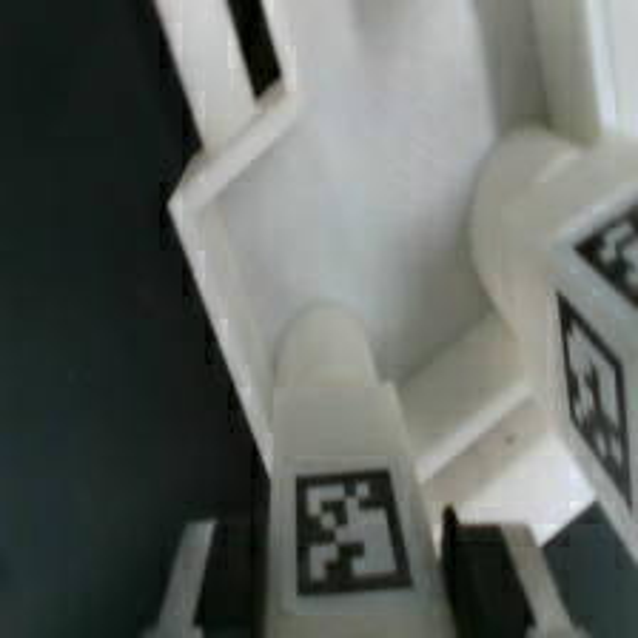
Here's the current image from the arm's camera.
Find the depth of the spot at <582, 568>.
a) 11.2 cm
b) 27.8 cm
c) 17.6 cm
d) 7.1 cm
c
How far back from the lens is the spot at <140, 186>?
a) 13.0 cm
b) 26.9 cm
a
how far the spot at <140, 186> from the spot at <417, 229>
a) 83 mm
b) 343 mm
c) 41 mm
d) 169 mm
a
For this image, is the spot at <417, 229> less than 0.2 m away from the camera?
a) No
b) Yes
b
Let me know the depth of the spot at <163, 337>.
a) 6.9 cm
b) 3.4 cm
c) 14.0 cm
c
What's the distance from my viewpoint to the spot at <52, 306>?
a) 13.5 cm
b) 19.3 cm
a
